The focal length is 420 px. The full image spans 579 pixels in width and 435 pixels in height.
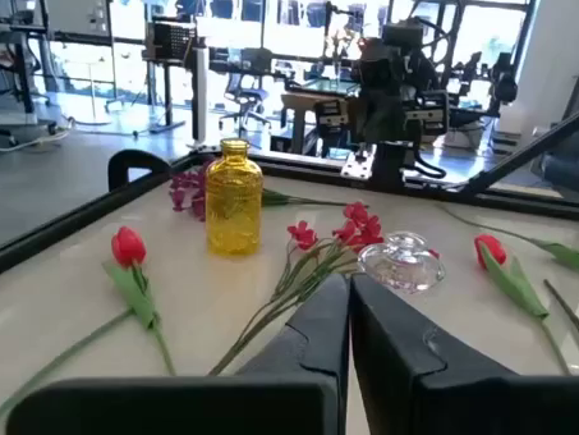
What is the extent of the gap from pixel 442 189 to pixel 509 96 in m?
1.49

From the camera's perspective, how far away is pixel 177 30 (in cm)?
334.0

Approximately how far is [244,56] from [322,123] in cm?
335.8

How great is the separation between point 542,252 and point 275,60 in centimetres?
343.7

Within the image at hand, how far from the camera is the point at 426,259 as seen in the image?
32.1 centimetres

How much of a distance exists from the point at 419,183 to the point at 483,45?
10.546ft

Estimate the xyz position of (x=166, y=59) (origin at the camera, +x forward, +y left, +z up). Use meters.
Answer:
(3.419, 0.994, 1.283)

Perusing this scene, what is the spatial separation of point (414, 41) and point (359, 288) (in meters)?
0.56

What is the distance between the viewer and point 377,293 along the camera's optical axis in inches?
3.59

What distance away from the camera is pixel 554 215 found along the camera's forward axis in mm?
686

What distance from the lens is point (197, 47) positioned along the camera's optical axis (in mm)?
3388

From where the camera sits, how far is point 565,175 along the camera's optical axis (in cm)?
249.7

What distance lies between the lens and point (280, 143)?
101.68 inches

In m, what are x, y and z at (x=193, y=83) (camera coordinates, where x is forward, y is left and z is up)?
(3.524, 0.801, 1.121)

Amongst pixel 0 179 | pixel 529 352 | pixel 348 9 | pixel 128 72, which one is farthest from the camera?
pixel 128 72

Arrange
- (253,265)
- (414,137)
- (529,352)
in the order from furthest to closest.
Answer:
(414,137) > (253,265) > (529,352)

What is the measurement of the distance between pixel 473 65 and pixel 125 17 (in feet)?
10.26

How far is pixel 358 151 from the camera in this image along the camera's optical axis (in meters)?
0.86

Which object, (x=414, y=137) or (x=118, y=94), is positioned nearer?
(x=414, y=137)

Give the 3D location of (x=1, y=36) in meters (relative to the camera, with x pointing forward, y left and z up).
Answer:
(3.613, 2.435, 1.533)

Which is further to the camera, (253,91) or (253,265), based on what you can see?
(253,91)

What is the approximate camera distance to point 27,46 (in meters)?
3.81
